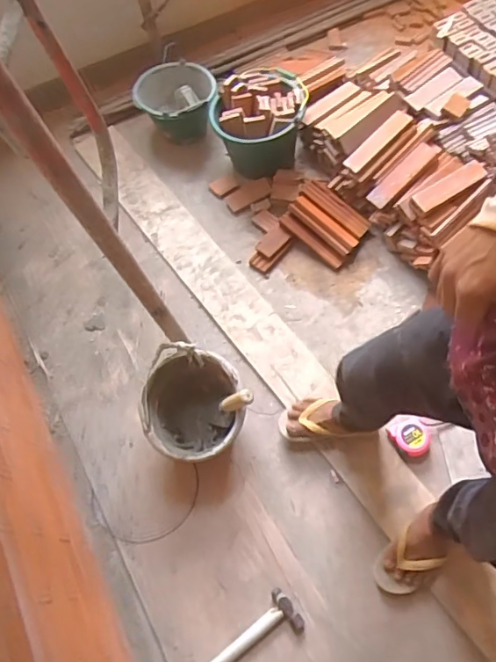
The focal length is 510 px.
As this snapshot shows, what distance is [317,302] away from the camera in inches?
58.41

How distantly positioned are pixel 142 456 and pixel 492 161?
123.0cm

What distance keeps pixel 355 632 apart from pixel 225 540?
0.341 m

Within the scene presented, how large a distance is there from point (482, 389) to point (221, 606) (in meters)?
0.940

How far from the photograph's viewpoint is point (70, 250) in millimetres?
1582

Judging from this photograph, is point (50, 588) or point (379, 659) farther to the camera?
point (379, 659)

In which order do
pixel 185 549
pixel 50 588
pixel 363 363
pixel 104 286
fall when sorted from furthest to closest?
pixel 104 286
pixel 185 549
pixel 50 588
pixel 363 363

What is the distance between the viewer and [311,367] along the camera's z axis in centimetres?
139.2

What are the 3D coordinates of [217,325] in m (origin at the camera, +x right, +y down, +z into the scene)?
(-0.085, -0.021, 1.480)

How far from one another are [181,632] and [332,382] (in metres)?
0.659

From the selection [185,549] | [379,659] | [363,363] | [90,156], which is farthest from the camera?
[90,156]

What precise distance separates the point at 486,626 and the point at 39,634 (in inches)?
34.07

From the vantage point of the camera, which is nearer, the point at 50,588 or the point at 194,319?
the point at 50,588

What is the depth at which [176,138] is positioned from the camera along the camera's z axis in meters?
1.741

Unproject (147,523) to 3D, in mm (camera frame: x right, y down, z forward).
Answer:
(-232, 447, 1271)

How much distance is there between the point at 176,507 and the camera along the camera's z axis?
127.0 cm

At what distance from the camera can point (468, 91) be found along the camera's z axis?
4.900 ft

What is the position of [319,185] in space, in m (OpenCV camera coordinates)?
(0.226, -0.460, 1.559)

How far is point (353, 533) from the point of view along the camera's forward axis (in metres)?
1.240

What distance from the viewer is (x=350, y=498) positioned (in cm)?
126.6

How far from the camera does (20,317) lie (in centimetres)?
151.7

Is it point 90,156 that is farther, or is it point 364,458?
point 90,156

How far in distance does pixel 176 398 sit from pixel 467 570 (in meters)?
0.756
